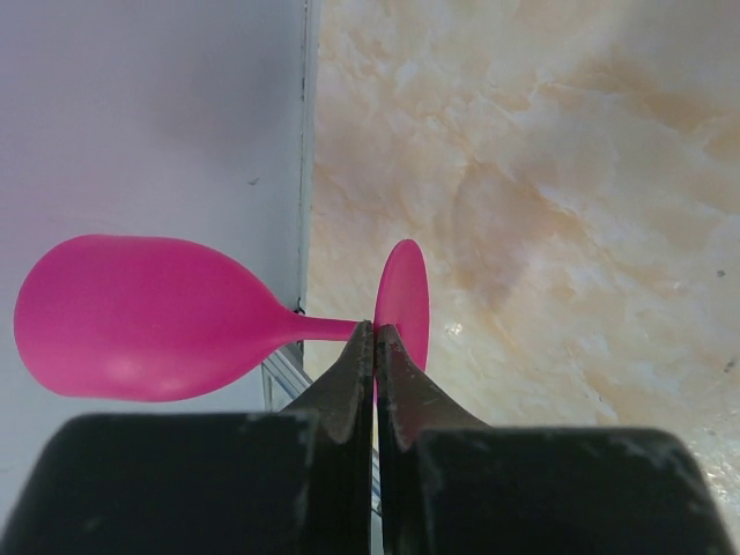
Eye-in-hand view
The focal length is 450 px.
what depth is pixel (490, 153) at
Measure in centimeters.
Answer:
Pixel (490, 153) sits about 17.5 cm away.
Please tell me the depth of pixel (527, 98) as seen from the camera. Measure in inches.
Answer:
Approximately 6.0 in.
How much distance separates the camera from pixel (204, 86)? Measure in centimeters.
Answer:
Looks like 26.6 cm.
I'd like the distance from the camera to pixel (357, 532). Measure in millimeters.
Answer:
It's roughly 67 mm from the lens.
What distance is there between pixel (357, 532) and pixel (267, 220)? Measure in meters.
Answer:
I get 0.349 m.
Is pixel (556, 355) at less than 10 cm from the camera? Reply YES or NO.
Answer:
NO
